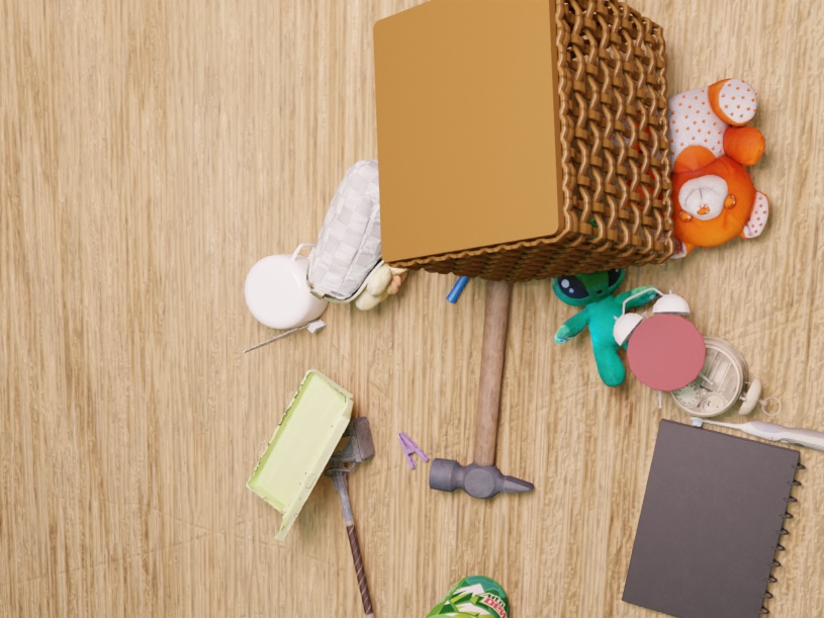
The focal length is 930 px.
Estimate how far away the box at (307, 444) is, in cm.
115.9
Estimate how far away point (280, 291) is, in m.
1.142
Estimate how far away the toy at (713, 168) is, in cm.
100.6
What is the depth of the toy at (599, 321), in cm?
107.0
